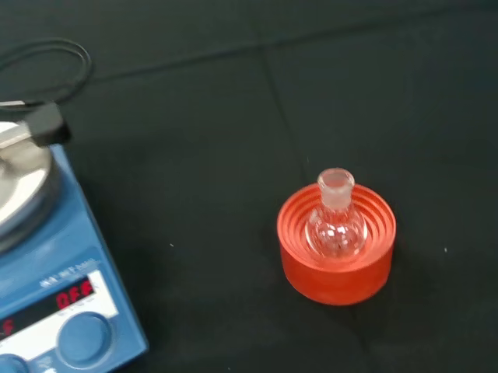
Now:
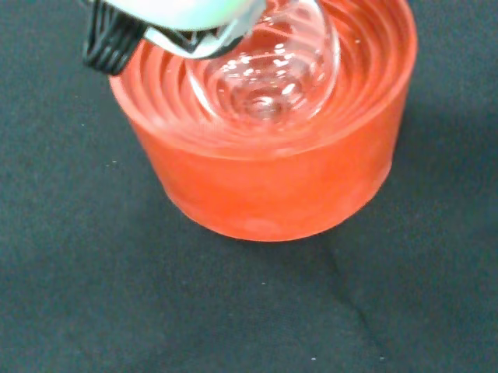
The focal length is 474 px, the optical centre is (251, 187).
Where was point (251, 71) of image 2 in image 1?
[329, 234]
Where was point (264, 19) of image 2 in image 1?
[335, 216]
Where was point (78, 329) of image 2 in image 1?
[247, 328]
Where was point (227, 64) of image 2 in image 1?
[319, 230]
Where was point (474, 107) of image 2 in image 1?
[430, 256]
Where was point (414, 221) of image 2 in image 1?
[393, 304]
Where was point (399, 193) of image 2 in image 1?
[388, 291]
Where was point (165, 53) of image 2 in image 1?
[294, 220]
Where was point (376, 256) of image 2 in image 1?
[374, 317]
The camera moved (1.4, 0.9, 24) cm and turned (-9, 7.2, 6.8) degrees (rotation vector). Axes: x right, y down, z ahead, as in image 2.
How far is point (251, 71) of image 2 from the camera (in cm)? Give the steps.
Match in image 1: (329, 234)
Lens distortion: small
With the camera's turn undone = (329, 234) rotated by (9, -7.2, -6.8) degrees = (269, 153)
Parallax in y = 153 - 71 = 82 px
Pixels from centre = 153 - 187 = -34 px
Depth = (focal length · move down - pixels from centre · move ahead) / parallax = (474 · 0.9 - (-34) · 24) / 82 = (426.6 - (-816)) / 82 = 1242.6 / 82 = 15.2 cm
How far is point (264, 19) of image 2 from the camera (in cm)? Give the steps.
Match in image 1: (335, 216)
Lens distortion: small
With the camera's turn undone = (335, 216) rotated by (9, -7.2, -6.8) degrees = (273, 135)
Parallax in y = 135 - 19 = 116 px
Pixels from centre = 135 - 187 = -52 px
Depth = (focal length · move down - pixels from centre · move ahead) / parallax = (474 · 0.9 - (-52) · 24) / 116 = (426.6 - (-1248)) / 116 = 1674.6 / 116 = 14.4 cm
